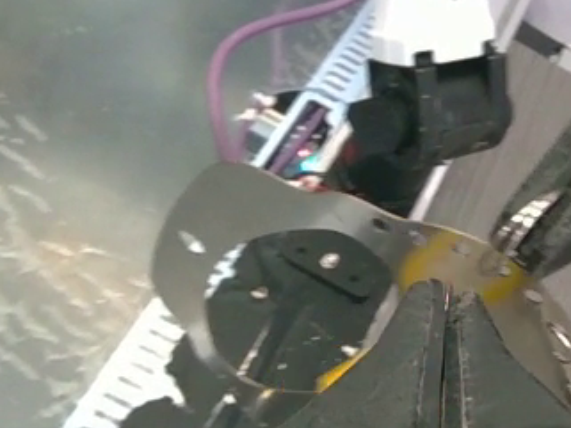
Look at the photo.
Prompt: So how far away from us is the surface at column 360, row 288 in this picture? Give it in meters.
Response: 0.171 m.

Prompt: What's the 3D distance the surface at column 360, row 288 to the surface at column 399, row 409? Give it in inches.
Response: 3.3 in.

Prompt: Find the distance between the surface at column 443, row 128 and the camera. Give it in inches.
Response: 17.8 in.

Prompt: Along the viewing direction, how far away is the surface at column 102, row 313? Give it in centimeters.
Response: 49.4 cm.

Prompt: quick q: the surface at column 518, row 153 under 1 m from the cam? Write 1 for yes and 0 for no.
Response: 1

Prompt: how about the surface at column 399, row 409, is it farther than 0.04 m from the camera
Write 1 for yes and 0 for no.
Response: 1

